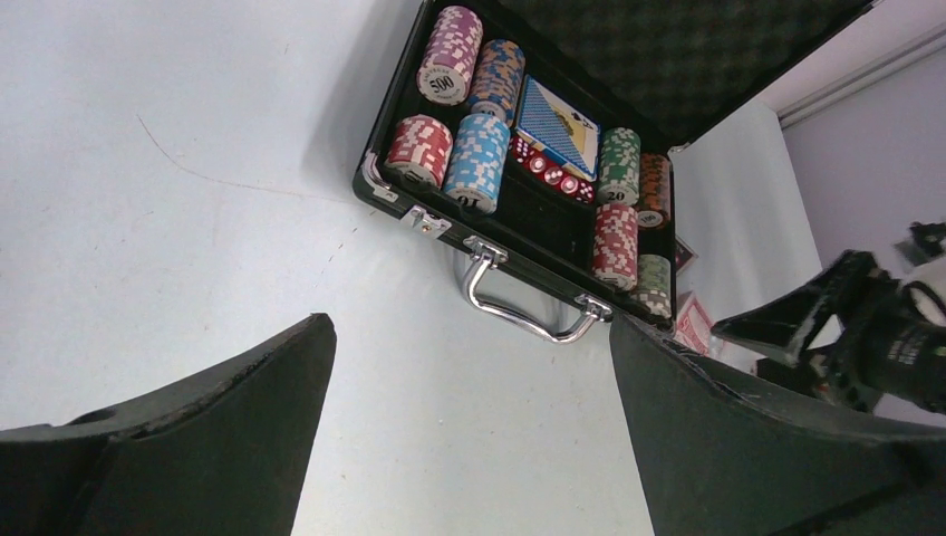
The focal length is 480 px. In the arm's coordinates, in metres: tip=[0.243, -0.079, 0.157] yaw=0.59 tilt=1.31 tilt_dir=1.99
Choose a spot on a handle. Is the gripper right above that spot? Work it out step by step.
Handle: pixel (488, 256)
Going straight down, the gripper lands at: (323, 387)
Error right in the image ≈ 0.093 m
Error up in the image ≈ 0.090 m
Image right, in the arm's axes = (cos(yaw), sin(yaw)) = (cos(0.59), sin(0.59)) = (0.831, 0.556)
Image up, in the arm's axes = (-sin(yaw), cos(yaw)) = (-0.556, 0.831)
Move = error right × image right + error up × image up = 0.093 × (0.831, 0.556) + 0.090 × (-0.556, 0.831) = (0.027, 0.126) m
Target = tip + move = (0.243, -0.079) + (0.027, 0.126) = (0.270, 0.047) m
Length of the move = √(0.027² + 0.126²) = 0.129 m
Lined up (within 0.02 m)? 0.129 ≥ 0.02, so no
